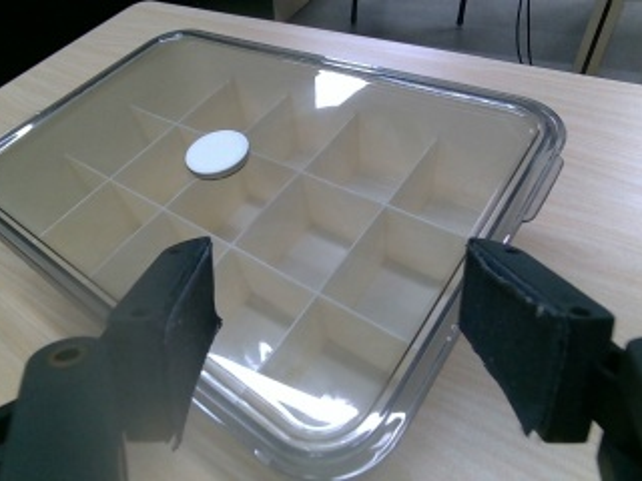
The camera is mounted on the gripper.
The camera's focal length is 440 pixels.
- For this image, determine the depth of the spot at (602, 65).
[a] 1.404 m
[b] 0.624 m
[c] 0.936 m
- a
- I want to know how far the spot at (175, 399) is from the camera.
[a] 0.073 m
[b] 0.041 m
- a
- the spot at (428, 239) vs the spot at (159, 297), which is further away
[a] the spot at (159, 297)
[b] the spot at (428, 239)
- b
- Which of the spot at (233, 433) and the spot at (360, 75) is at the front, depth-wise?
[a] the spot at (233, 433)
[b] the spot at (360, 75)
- a
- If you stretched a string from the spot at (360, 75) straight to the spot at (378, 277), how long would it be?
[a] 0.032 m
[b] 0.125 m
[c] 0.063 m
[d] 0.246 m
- b
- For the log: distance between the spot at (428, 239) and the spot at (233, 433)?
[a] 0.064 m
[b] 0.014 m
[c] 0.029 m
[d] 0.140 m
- d
